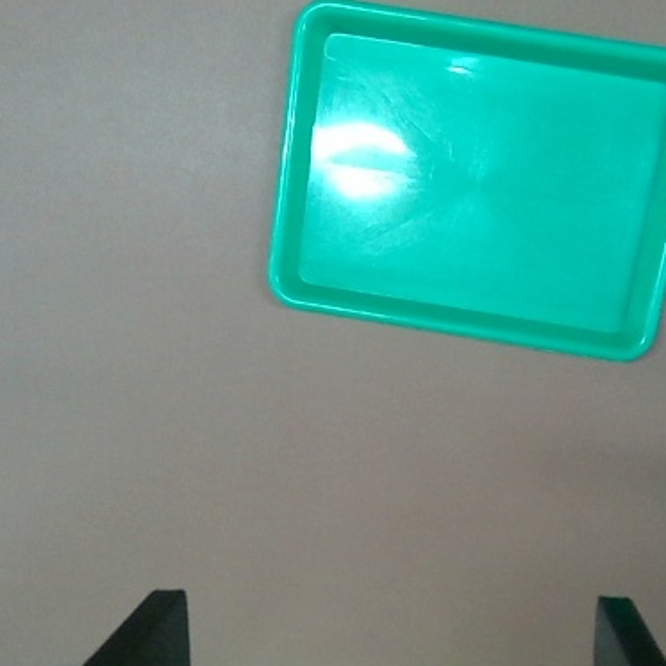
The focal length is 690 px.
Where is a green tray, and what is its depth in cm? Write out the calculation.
Location: (484, 175)
Edge pixels: (461, 333), (507, 26)
Size in the image = √((507 - 461)² + (333 - 26)²) = 310 px
True size ≈ 25.0 cm
Distance from the camera = focal length × true size / size in the image = 690 × 25.0 / 310 = 55.6 cm
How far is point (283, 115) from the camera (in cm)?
59.2
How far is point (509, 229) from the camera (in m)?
0.600
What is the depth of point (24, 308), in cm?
64.0
